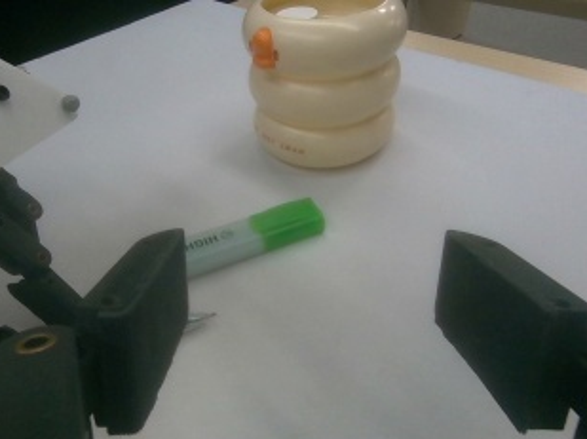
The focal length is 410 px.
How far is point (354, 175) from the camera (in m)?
0.28
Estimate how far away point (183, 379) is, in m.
0.19
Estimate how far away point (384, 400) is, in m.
0.18
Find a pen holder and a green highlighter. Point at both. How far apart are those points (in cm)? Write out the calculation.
Pen holder: pixel (323, 42), depth ≈ 22.6 cm
Green highlighter: pixel (291, 223), depth ≈ 23.9 cm
Offset in the image plane ≈ 10.1 cm
Depth offset = 23.9 - 22.6 = 1.3 cm
Distance = √(offset in the image plane² + depth offset²) = √(10.1² + 1.3²) = 10.2 cm
